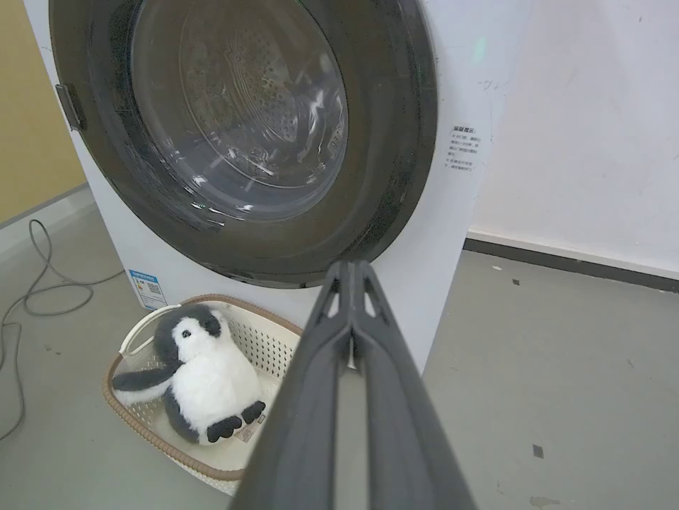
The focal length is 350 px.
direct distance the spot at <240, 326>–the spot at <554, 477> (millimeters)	584
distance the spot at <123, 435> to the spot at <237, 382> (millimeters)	235
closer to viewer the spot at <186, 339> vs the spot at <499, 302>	spot at <186, 339>
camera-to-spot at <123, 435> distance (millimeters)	578
